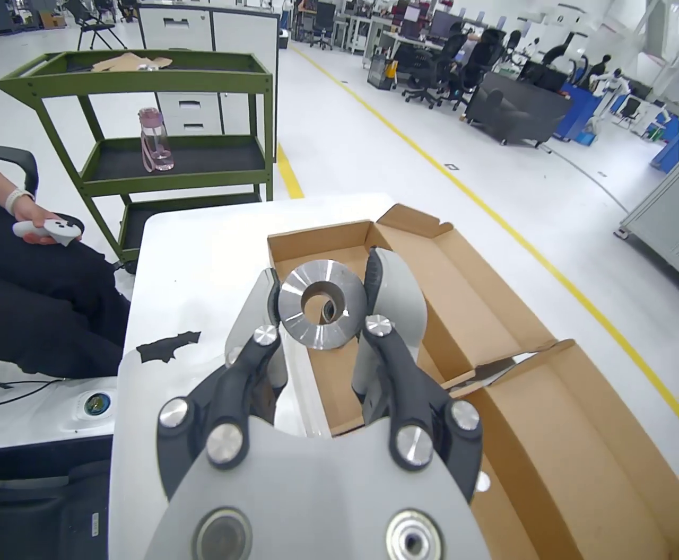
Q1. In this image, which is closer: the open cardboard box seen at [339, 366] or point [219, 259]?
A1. The open cardboard box seen at [339, 366]

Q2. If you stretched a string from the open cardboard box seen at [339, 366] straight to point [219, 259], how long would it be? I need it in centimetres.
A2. 30.2 centimetres

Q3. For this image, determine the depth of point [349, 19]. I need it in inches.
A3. 172.8 inches

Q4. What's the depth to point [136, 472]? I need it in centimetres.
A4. 24.5 centimetres

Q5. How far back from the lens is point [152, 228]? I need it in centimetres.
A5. 51.6 centimetres

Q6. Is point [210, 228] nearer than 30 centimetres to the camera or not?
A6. No

